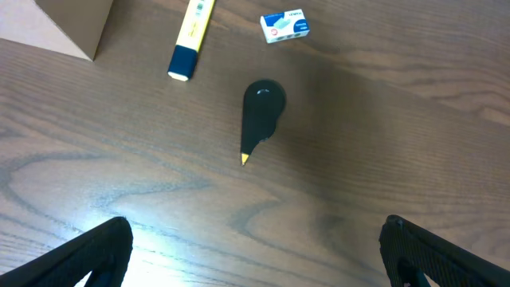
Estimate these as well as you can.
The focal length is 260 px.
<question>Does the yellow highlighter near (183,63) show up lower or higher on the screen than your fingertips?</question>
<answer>higher</answer>
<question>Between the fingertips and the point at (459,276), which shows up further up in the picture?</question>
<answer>the fingertips</answer>
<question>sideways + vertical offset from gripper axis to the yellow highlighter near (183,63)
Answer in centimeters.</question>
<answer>7.6 to the left, 3.3 up</answer>
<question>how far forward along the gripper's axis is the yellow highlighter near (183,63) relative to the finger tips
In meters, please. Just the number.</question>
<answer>0.216</answer>
